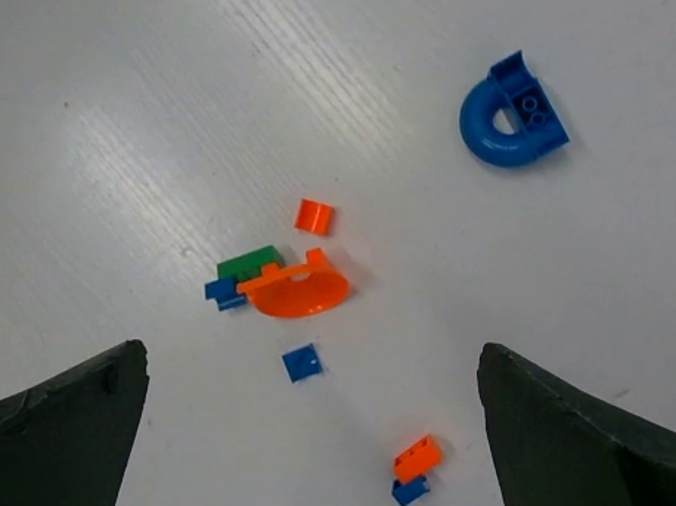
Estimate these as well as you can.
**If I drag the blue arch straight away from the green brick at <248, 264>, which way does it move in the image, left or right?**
right

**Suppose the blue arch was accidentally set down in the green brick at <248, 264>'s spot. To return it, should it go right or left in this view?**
right

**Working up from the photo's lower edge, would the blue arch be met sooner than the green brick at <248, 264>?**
no

